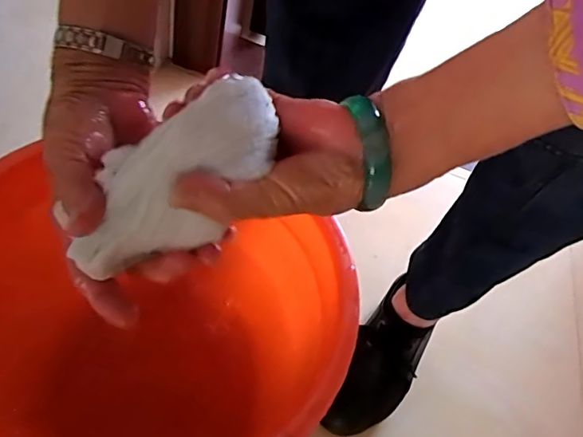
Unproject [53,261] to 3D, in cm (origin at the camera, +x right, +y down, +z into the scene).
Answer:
(-20.7, 3.7, 42.8)

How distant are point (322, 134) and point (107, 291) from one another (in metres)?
0.144

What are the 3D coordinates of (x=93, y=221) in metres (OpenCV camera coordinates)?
(-0.096, 0.001, 0.241)

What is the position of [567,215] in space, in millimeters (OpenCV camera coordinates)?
(213, -2, 382)

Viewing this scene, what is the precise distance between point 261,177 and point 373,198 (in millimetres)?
62

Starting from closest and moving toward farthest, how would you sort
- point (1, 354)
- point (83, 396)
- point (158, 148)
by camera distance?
1. point (158, 148)
2. point (1, 354)
3. point (83, 396)

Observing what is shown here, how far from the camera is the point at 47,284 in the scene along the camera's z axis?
0.422 meters

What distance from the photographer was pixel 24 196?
39.3 centimetres

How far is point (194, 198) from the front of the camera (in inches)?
9.42

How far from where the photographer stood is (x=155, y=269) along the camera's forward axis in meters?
0.276

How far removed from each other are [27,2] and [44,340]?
0.316m

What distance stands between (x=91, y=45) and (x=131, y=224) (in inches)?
4.42

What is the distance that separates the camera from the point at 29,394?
0.395 meters

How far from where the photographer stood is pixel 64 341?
431mm

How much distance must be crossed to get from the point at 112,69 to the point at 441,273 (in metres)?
0.373

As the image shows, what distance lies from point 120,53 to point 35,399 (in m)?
0.286

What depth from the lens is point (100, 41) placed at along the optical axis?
0.927 ft

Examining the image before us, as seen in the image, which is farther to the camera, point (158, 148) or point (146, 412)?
point (146, 412)

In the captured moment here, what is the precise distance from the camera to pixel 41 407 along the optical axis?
0.400 m

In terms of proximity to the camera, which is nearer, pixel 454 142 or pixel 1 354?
pixel 454 142

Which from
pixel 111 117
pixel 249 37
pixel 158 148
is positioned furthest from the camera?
pixel 249 37

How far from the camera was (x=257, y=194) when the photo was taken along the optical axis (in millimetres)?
250
